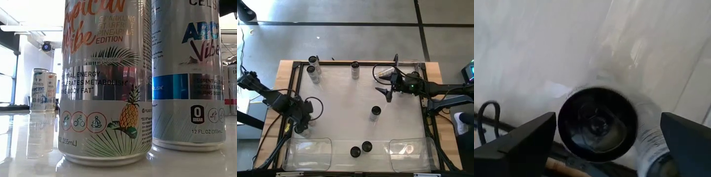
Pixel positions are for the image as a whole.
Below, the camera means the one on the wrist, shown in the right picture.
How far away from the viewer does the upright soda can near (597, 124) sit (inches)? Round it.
4

